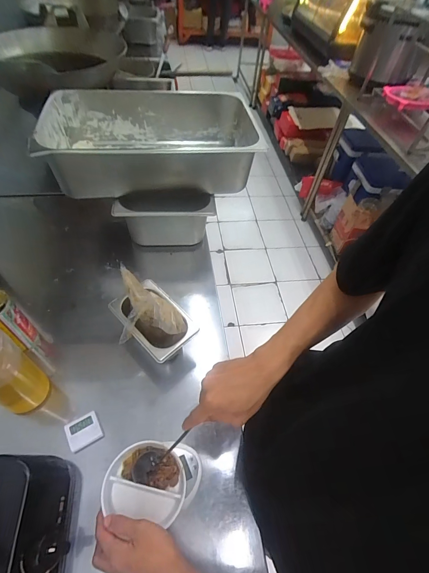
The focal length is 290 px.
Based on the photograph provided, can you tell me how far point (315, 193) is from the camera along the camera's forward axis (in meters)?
2.125

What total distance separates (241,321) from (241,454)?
1533mm

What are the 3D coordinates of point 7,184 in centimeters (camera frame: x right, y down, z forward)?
(-84.7, -41.4, 120.3)

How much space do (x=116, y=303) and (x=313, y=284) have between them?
166.7 centimetres

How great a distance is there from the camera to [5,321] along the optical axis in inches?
22.15

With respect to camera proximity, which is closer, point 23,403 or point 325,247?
point 23,403

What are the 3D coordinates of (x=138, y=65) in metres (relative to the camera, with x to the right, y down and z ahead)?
(-0.404, -1.173, 1.569)

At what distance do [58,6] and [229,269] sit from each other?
163.6 cm

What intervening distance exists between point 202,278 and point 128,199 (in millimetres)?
339

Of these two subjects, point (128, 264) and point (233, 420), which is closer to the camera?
point (233, 420)

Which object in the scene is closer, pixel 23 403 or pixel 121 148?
pixel 23 403

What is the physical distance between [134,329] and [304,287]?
63.07 inches

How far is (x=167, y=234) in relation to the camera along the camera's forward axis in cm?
81.6

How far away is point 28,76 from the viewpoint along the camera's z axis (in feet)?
3.028

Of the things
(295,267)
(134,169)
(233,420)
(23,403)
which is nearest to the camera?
(233,420)

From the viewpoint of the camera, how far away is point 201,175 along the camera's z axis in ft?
2.388

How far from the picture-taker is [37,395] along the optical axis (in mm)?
586

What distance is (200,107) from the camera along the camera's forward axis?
92.5 centimetres

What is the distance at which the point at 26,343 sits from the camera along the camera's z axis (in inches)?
24.88

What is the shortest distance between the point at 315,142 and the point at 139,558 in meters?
2.873

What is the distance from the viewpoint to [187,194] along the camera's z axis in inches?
30.32

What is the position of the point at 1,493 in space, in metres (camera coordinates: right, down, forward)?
(-0.361, 0.350, 0.499)

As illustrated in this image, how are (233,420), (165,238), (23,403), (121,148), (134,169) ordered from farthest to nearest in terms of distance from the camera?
(121,148) → (165,238) → (134,169) → (23,403) → (233,420)
